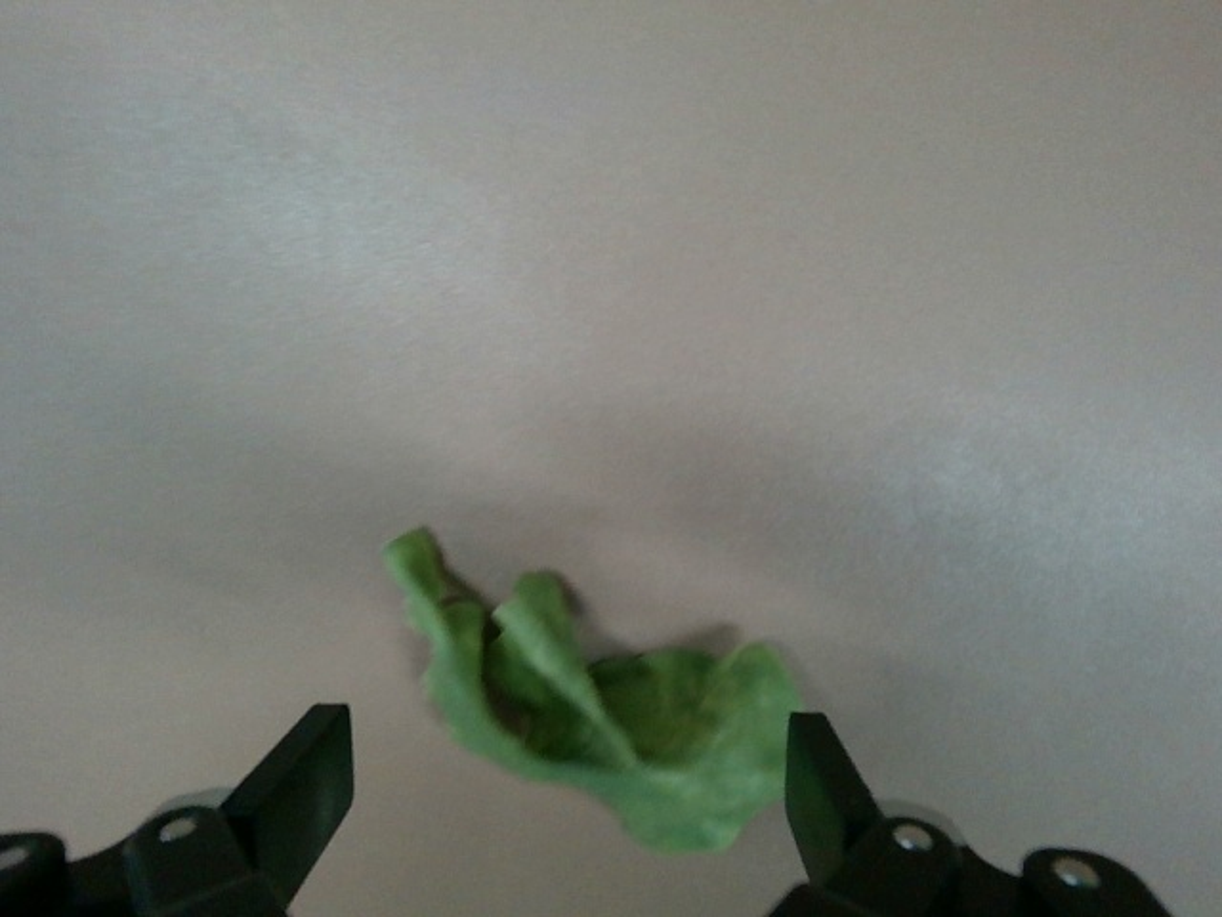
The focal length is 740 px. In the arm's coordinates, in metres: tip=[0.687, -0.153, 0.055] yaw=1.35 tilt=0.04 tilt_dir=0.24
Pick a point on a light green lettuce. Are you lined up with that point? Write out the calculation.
Light green lettuce: pixel (669, 734)
Spot straight below the gripper: (574, 703)
Error right in the picture ≈ 0.024 m
Error up in the picture ≈ -0.013 m
Picture right, in the arm's axes = (cos(yaw), sin(yaw)) = (cos(1.35), sin(1.35)) = (0.219, 0.976)
Picture up, in the arm's axes = (-sin(yaw), cos(yaw)) = (-0.976, 0.219)
Move = error right × picture right + error up × picture up = 0.024 × (0.219, 0.976) + (-0.013) × (-0.976, 0.219) = (0.018, 0.021) m
New position = tip + move = (0.687, -0.153) + (0.018, 0.021) = (0.705, -0.132) m
Length of the move = √(0.018² + 0.021²) = 0.028 m
Lined up (within 0.02 m)? 0.028 ≥ 0.02, so no
